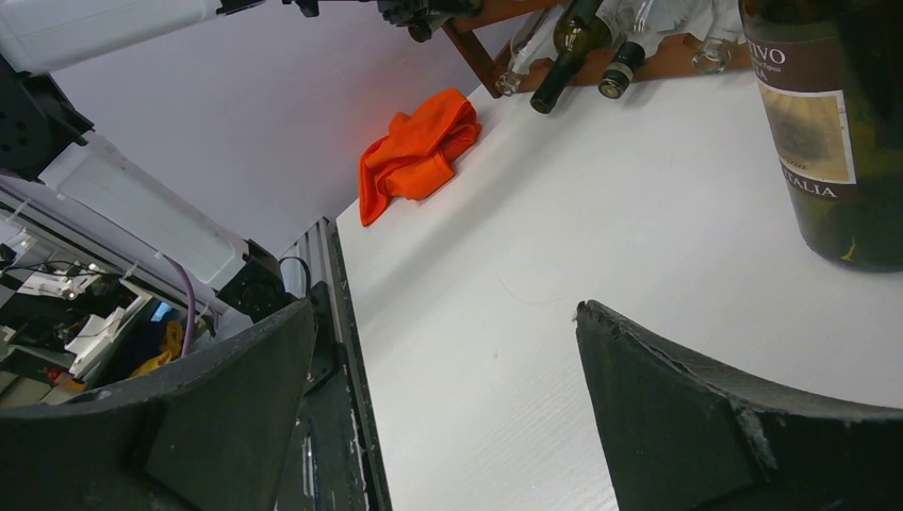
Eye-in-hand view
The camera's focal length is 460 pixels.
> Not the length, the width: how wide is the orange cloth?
215 mm
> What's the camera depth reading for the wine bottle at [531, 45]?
About 632 mm.
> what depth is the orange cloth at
It's 679 mm away.
